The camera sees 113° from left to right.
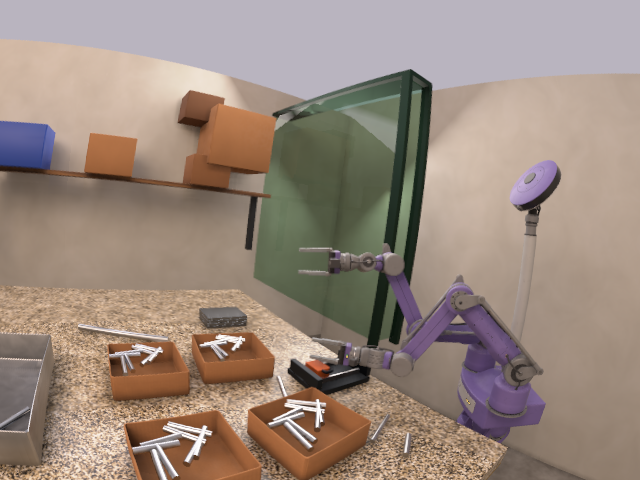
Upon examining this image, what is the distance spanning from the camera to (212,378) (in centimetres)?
101.4

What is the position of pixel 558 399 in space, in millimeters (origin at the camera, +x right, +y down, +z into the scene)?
(1585, 1060, 1564)

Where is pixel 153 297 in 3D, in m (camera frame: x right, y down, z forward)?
(-1.027, 0.355, 1.802)

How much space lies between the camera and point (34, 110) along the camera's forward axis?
162.5 cm

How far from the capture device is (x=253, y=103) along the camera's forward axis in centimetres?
273.4

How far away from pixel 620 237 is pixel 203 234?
10.138 feet

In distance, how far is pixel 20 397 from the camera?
1.929 feet

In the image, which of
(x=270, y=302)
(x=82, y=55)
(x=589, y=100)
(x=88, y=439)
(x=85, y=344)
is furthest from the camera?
(x=270, y=302)

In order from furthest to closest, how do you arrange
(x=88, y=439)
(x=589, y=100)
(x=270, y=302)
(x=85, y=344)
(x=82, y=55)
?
1. (x=270, y=302)
2. (x=82, y=55)
3. (x=589, y=100)
4. (x=85, y=344)
5. (x=88, y=439)

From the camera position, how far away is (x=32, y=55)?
4.903 feet

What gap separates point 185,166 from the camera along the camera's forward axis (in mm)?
2339

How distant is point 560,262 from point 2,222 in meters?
3.936

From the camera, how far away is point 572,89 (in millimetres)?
1569

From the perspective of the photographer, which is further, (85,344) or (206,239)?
(206,239)

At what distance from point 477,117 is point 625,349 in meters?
1.970

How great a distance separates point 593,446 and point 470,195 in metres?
2.065

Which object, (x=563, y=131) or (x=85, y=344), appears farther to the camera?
(x=563, y=131)

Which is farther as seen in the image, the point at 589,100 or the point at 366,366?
the point at 589,100

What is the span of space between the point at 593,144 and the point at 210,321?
8.209ft

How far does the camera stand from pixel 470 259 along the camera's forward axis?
2.244 metres

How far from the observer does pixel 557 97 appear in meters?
1.668

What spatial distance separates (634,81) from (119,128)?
3678 millimetres

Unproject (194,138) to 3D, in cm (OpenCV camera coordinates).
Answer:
(-104.4, -84.4, 247.4)
